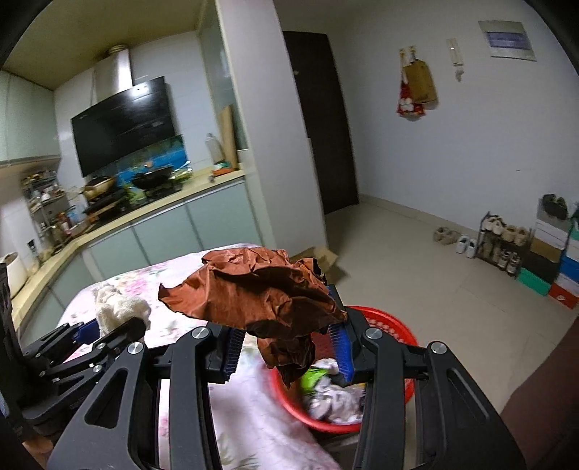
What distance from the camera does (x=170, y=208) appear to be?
1154mm

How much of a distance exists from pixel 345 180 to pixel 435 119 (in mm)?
1245

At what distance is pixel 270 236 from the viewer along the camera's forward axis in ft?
4.174

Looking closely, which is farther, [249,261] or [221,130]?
[221,130]

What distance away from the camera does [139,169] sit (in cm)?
142.4

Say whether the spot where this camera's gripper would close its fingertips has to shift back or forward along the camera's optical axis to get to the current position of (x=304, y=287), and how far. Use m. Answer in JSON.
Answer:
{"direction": "back", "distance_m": 0.045}

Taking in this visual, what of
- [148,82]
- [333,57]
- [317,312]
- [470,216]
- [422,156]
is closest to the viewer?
[317,312]

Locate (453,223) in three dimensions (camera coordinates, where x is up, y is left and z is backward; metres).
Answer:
(0.113, -1.410, -1.501)

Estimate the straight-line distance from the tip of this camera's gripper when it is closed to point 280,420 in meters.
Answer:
0.186

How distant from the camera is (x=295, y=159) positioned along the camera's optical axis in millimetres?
1107

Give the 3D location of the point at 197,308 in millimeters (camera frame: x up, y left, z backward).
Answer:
(-24, 30, -68)

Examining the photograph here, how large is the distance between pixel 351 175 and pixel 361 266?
1.297 m

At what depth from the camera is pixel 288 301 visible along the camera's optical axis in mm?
79

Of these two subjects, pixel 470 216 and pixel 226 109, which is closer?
pixel 226 109

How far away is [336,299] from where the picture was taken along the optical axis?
0.316 feet

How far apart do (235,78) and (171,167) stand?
2.475 feet

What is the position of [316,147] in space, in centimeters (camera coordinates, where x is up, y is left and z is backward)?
(89.8, -28.4, -208.7)

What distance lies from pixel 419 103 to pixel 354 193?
4.343 feet

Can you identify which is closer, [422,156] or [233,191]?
[233,191]

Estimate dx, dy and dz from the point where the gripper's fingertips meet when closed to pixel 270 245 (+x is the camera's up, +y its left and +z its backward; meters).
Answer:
(-0.013, 0.101, -1.193)

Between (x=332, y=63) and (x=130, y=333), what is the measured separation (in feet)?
8.596

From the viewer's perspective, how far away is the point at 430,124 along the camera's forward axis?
133.1cm

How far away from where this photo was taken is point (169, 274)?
519 millimetres

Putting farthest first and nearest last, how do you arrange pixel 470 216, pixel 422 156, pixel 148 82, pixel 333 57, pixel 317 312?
pixel 333 57
pixel 422 156
pixel 470 216
pixel 148 82
pixel 317 312

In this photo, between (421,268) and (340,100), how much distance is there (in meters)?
1.839

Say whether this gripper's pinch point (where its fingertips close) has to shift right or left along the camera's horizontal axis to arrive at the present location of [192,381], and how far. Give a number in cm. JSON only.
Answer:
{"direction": "left", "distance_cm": 3.0}

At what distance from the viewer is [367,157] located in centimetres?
215.6
